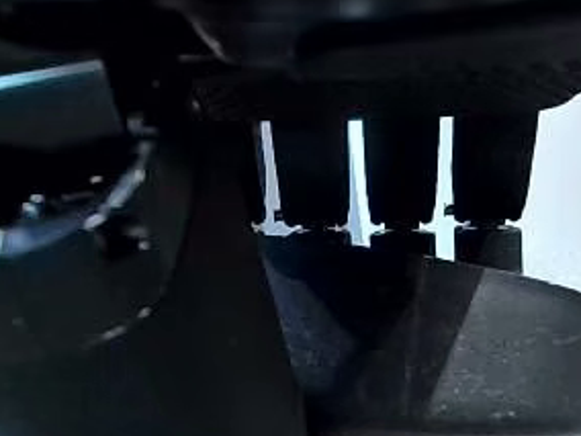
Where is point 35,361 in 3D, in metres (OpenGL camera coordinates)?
(-0.026, -0.015, -0.064)

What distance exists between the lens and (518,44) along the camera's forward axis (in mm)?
59

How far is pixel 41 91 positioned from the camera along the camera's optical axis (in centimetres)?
6.3

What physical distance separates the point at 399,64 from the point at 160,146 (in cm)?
2.5

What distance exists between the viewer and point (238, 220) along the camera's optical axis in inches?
2.72

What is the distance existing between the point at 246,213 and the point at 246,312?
0.01m

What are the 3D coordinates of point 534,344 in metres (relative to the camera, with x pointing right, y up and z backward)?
(0.038, -0.020, -0.092)

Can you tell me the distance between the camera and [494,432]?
0.08 metres

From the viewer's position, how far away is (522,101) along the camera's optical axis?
0.09 metres

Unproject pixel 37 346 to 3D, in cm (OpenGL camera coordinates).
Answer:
(-2.5, -1.3, -6.4)

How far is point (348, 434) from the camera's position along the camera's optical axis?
82mm

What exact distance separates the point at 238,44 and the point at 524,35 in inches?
1.05

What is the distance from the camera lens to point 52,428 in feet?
0.22

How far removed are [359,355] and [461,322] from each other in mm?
18

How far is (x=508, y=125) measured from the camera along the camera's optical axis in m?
0.11

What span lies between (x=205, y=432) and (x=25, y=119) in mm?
38

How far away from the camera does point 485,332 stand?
92 mm
